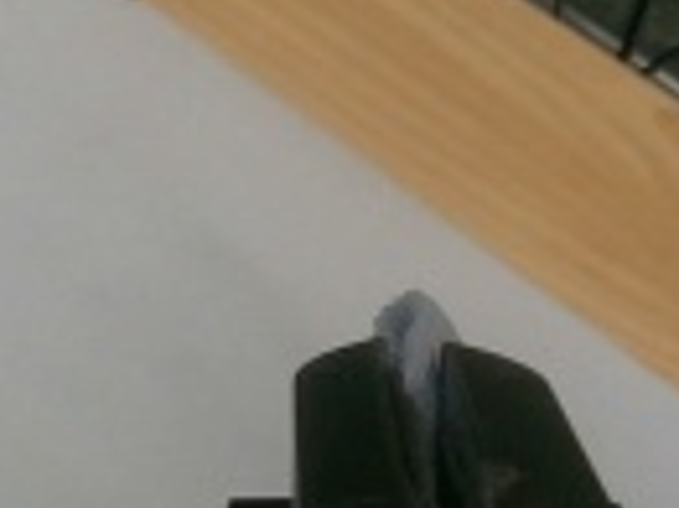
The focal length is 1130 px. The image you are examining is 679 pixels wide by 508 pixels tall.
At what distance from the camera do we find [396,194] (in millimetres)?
275

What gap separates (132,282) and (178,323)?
15 millimetres

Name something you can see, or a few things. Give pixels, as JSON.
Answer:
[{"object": "fabric", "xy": [406, 334]}]

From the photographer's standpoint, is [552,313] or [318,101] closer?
[552,313]

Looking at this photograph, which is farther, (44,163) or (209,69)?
(209,69)

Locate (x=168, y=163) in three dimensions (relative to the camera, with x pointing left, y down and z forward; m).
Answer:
(0.041, -0.021, 0.271)

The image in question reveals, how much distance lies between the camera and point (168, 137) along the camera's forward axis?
27.5cm

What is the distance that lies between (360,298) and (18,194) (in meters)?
0.082

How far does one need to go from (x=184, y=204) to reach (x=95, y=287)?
3.0 cm

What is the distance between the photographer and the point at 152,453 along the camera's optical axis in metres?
0.227

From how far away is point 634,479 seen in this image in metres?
0.239

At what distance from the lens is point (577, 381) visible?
0.825ft

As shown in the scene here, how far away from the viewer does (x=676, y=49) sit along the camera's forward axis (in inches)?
50.39

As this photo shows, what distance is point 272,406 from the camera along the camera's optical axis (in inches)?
9.34

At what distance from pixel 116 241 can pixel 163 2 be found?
100mm

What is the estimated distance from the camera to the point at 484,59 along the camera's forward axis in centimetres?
33.4

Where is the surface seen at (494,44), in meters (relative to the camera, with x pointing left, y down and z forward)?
(-0.045, -0.060, 0.338)
